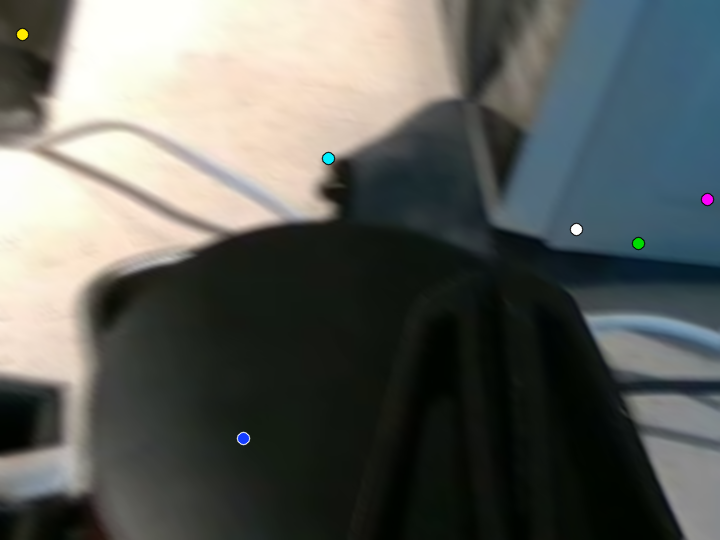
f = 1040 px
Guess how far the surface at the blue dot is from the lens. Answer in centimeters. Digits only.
18.7

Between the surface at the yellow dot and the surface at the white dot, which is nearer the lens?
surface at the white dot

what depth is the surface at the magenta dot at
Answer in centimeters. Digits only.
50.7

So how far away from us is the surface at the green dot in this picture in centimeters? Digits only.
52.4

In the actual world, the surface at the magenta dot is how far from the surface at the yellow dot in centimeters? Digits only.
145.0

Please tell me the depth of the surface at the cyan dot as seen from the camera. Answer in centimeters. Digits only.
57.0

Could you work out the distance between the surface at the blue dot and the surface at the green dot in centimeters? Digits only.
37.7

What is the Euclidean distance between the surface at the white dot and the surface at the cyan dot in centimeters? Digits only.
14.3

